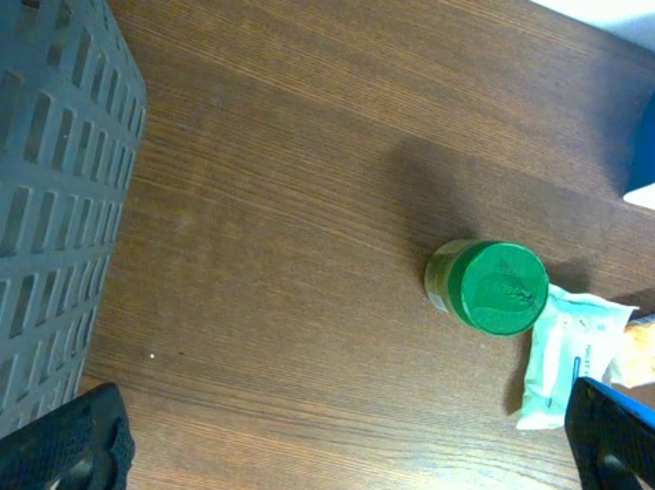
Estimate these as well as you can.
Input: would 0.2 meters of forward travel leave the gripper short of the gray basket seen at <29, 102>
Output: no
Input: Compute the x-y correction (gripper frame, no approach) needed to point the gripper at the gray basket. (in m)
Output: left 0.117 meters, up 0.049 meters
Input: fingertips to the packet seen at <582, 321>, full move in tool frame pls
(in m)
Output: right 0.199 meters, down 0.151 meters, forward 0.243 meters
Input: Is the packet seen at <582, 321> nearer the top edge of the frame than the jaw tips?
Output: yes
